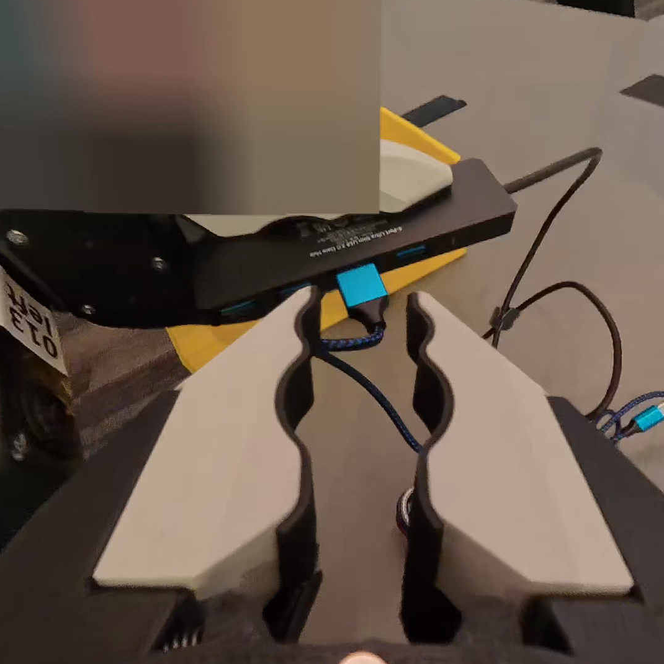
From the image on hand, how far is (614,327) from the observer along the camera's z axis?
0.353m

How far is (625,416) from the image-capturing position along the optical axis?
1.016 ft

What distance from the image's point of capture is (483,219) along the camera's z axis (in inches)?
6.23

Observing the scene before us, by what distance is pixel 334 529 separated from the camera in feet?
1.106

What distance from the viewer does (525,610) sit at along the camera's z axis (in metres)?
0.061

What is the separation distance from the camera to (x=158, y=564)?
0.214 ft

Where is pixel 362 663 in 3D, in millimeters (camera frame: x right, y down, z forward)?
(3, 35, 51)

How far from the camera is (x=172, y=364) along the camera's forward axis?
1.822 meters

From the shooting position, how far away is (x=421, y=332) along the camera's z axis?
11.7 cm

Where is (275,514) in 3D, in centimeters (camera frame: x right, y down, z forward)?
(-0.8, 2.6, 7.1)

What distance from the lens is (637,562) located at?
0.062 m
